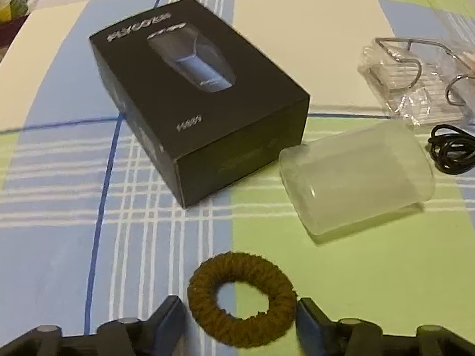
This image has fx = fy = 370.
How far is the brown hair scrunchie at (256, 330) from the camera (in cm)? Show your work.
Actual span ≈ 4.3 cm
Edge pixels: (235, 346), (247, 254)
Span in pixels = √((247 - 235)² + (346 - 254)²) = 93 px
Depth = focal length · actual span / span in pixels = 370 · 4.3 / 93 = 17.1 cm
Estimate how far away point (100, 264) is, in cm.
18.0
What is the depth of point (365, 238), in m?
0.191
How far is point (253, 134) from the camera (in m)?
0.178
